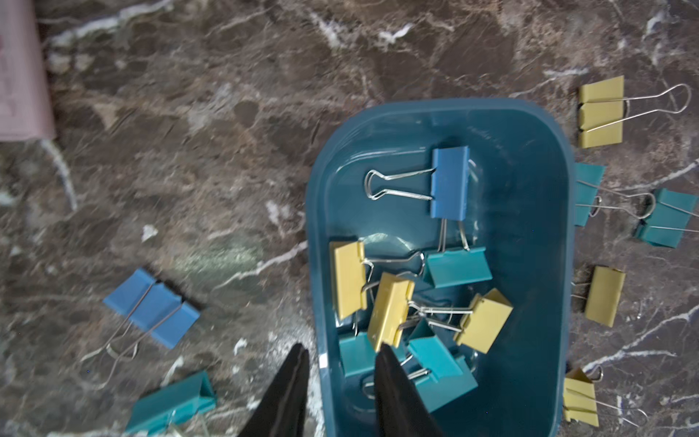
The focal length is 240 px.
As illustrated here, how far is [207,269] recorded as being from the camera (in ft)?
0.583

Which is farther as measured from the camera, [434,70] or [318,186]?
[434,70]

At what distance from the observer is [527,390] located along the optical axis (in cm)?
18.7

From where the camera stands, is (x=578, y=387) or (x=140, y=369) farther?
(x=578, y=387)

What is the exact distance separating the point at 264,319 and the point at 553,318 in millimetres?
203

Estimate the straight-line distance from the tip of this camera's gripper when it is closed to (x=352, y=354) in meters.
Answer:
0.112

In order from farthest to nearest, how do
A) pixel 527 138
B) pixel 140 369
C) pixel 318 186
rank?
pixel 140 369 → pixel 527 138 → pixel 318 186

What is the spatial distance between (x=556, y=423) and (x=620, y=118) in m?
0.229

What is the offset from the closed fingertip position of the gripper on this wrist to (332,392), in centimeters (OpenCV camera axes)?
(-0.5, 4.1, 4.2)

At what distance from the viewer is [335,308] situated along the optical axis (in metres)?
0.179

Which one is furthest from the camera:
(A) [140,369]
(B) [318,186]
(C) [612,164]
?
(C) [612,164]

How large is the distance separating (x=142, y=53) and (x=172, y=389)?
216 millimetres

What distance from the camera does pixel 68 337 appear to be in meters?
0.167

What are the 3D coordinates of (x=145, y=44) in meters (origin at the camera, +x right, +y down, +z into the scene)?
(-0.122, -0.102, 0.153)

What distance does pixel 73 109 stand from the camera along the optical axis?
0.150 m

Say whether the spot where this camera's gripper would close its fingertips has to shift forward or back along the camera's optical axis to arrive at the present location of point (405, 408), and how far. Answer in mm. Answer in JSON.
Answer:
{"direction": "back", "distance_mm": 31}

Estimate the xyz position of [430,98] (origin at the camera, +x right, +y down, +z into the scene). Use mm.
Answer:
(69, -87, 190)

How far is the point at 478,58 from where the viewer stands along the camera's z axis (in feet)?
0.634

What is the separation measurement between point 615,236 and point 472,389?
204 mm

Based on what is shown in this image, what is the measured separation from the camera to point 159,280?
0.566 feet

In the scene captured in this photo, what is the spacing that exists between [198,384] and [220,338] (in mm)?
32

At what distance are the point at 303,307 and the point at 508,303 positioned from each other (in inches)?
6.35

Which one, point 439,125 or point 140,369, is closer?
point 439,125

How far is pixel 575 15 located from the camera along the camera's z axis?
204 millimetres

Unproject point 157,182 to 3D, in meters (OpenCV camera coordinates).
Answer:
(-0.123, -0.022, 0.164)

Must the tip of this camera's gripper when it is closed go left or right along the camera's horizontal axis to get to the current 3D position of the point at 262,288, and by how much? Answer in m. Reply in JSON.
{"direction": "left", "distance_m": 0.060}

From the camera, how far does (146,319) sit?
15.8 cm
